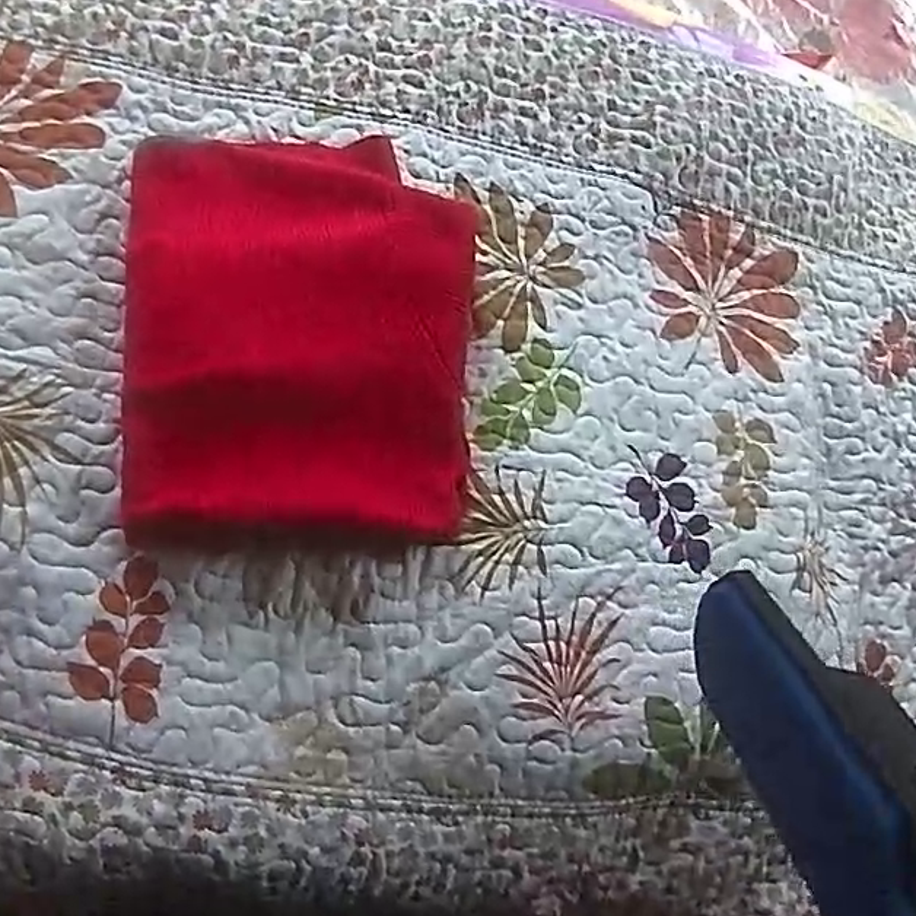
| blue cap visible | NO. |
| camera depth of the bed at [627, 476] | 61.4 centimeters. |
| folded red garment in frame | YES. |
